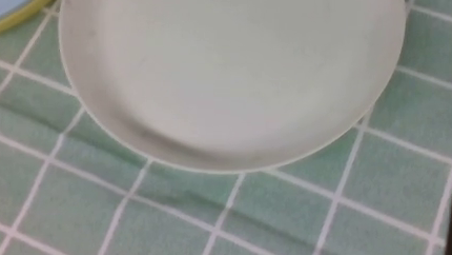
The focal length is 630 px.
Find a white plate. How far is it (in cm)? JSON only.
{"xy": [233, 14], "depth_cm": 37.1}
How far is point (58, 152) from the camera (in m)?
0.343
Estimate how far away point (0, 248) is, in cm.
32.3
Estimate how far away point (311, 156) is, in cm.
33.3
